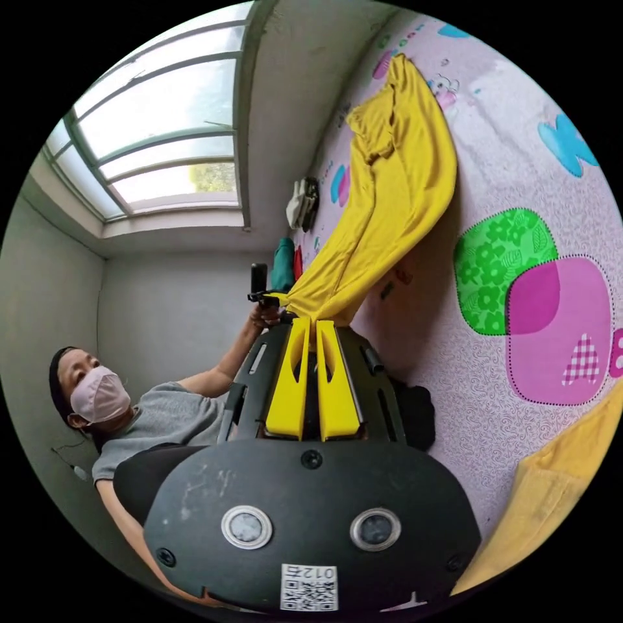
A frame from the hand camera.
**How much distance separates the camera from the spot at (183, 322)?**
5.9 ft.

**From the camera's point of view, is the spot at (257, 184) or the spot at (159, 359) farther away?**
The spot at (159, 359).

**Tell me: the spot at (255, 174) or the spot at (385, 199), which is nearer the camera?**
The spot at (385, 199).

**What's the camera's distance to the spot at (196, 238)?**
5.3 ft.

